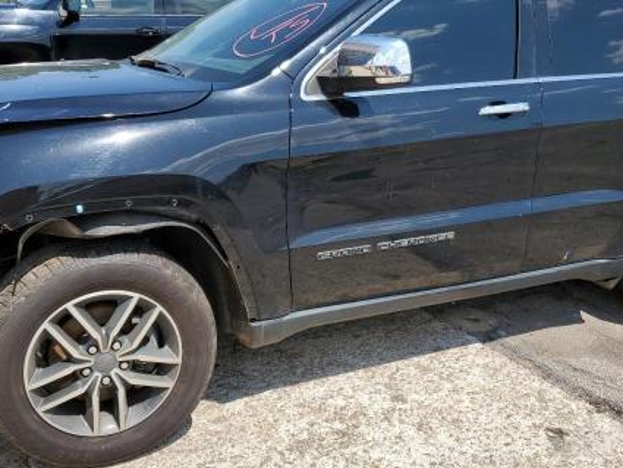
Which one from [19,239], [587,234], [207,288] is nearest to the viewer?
[19,239]

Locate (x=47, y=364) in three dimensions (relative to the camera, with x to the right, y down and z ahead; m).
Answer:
(-0.95, 0.47, 2.81)

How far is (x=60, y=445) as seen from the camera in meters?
2.77

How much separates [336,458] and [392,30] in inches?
68.1

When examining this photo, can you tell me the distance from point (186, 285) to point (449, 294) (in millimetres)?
1240

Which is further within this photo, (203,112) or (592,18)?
(592,18)

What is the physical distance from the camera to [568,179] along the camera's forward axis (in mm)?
3624

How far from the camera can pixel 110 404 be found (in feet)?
9.65

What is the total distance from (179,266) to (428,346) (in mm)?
1538

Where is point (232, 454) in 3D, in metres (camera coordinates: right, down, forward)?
(-0.30, 0.84, 2.97)

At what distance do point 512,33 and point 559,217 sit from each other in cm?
88

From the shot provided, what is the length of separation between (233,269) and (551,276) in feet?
5.47

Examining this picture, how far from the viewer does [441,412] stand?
3283 mm

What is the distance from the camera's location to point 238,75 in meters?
3.05

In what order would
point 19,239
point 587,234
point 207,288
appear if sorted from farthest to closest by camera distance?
point 587,234 → point 207,288 → point 19,239

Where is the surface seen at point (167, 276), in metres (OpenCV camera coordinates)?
(-0.52, 0.15, 2.83)

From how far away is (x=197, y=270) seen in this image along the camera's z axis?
3143 millimetres

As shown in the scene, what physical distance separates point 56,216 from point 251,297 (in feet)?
2.63

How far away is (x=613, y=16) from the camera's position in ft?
12.3

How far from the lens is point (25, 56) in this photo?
789 cm

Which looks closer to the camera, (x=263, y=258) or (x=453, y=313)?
(x=263, y=258)

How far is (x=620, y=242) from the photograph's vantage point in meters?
3.90
